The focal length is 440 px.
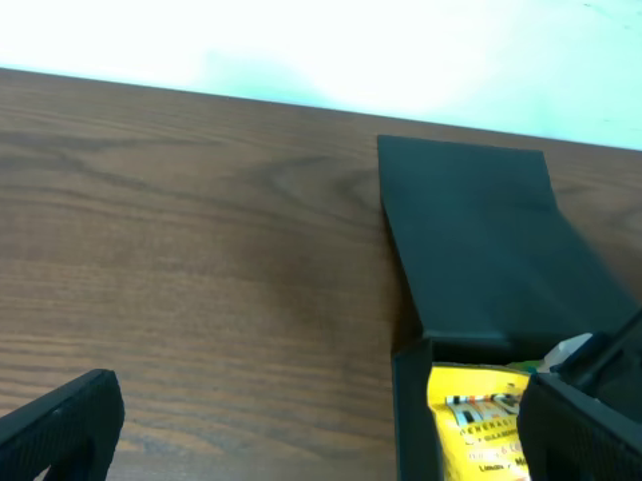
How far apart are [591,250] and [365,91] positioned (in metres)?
0.29

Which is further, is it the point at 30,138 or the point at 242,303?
the point at 30,138

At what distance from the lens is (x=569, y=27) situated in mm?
432

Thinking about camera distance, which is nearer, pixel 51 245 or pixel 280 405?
pixel 280 405

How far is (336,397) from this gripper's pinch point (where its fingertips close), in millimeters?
283

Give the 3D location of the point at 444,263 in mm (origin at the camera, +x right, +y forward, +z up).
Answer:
(107, 376, -20)

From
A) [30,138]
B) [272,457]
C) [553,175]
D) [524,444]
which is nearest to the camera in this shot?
[524,444]

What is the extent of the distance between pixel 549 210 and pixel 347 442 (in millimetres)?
320

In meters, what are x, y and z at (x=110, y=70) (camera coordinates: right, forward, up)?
(-0.229, 0.468, 0.186)

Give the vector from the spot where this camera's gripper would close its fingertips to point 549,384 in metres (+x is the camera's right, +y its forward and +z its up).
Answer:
(0.047, -0.009, 0.005)

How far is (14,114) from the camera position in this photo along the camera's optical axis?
42.8 cm

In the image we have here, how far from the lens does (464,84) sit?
19.07 inches

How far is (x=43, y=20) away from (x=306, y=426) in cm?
46.3

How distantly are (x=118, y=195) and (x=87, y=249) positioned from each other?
59 mm

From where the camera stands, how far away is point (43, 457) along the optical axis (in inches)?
2.76

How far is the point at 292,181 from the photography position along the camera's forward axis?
443 mm

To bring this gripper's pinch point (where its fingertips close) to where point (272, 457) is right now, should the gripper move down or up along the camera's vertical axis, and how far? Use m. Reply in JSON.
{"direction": "down", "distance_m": 0.135}

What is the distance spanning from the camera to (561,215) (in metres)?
0.47

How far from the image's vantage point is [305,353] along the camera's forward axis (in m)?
0.37

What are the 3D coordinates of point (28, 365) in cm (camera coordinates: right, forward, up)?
(-22.9, 33.5, -9.8)

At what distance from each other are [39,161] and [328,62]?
0.30 m

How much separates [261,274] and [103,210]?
6.24 inches

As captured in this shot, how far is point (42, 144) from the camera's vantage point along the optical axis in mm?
418

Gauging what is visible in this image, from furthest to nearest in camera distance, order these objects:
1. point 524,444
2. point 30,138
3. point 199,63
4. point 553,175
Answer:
1. point 553,175
2. point 199,63
3. point 30,138
4. point 524,444

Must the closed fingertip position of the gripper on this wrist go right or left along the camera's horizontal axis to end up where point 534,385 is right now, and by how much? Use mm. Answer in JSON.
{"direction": "right", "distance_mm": 46}

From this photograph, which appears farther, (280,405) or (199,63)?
(199,63)

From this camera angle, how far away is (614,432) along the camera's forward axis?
0.221 feet
